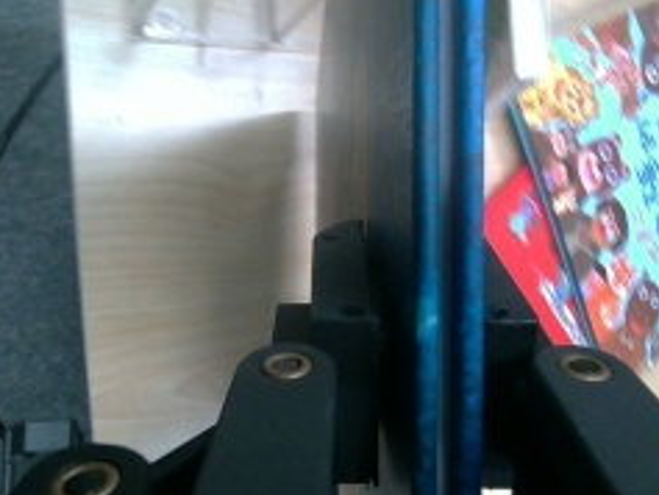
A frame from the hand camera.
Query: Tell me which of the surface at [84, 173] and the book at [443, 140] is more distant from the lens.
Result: The surface at [84, 173].
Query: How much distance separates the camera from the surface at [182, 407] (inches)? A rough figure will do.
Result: 14 in.
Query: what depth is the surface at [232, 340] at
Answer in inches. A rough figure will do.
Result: 14 in.
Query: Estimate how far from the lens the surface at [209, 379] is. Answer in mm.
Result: 354 mm.
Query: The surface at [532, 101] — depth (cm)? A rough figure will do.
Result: 42 cm.
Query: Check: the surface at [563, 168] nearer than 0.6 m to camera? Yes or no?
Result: Yes.
